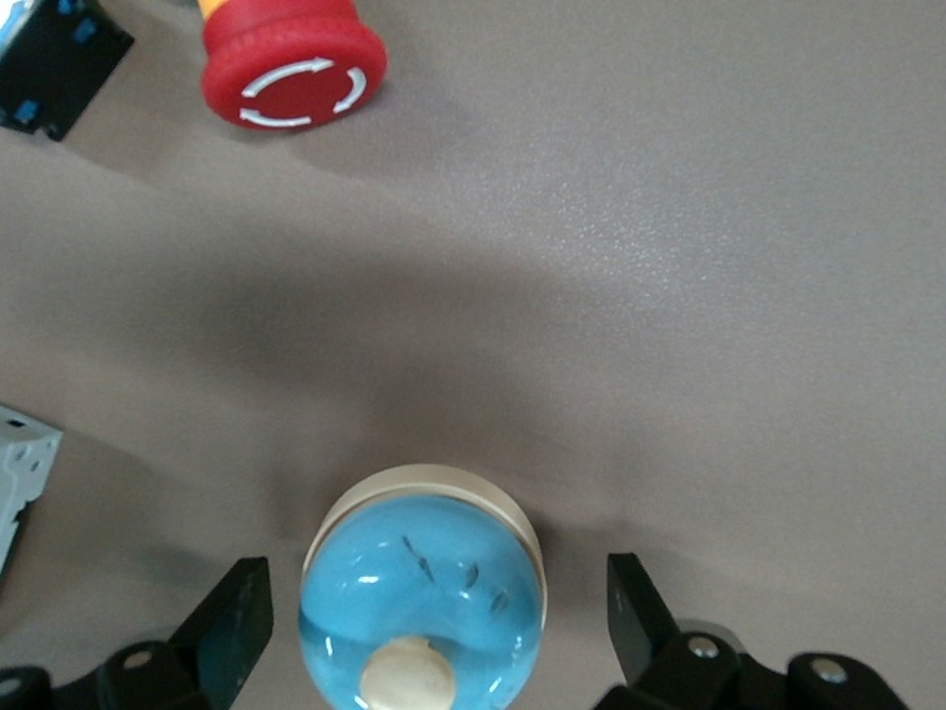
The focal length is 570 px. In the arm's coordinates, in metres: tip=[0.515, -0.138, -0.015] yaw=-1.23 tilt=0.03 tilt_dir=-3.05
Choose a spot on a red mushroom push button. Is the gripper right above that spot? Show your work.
Red mushroom push button: pixel (293, 62)
Going straight down, the gripper lands at: (438, 565)
Error right in the picture ≈ -0.023 m
Error up in the picture ≈ 0.123 m
Picture right, in the arm's axes = (cos(yaw), sin(yaw)) = (cos(-1.23), sin(-1.23)) = (0.334, -0.942)
Picture up, in the arm's axes = (-sin(yaw), cos(yaw)) = (0.942, 0.334)
Move = error right * picture right + error up * picture up = -0.023 * (0.334, -0.942) + 0.123 * (0.942, 0.334) = (0.108, 0.063) m
New position = tip + move = (0.515, -0.138) + (0.108, 0.063) = (0.623, -0.075) m
Length of the move = sqrt(0.108^2 + 0.063^2) = 0.125 m
Lined up (within 0.02 m)? 0.125 >= 0.02, so no
